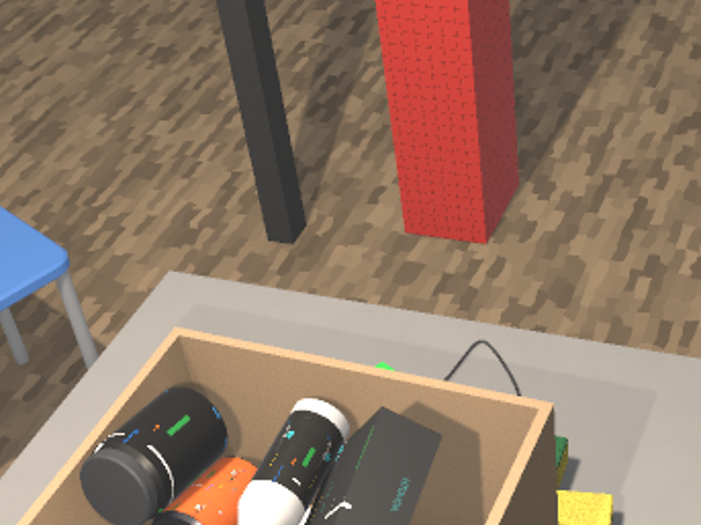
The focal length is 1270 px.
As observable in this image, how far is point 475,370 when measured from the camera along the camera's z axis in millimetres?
1504

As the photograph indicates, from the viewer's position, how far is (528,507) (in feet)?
3.63

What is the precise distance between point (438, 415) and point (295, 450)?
0.465 ft

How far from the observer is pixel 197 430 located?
1.17 m

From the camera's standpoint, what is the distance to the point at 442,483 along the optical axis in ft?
4.09

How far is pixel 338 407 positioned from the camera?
124.4 centimetres

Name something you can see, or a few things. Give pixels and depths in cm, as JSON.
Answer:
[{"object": "can", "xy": [203, 519], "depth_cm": 112.9}, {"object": "jar", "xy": [154, 456], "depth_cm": 112.2}, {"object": "bottle", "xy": [287, 481], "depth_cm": 112.7}]

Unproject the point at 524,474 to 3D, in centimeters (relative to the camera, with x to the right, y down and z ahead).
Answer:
(14.9, 18.2, 107.5)

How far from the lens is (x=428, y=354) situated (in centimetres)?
153.9

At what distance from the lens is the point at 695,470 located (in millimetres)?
1332

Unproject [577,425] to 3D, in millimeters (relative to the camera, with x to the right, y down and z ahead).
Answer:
(255, 183, 1409)

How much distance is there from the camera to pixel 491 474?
1209 millimetres
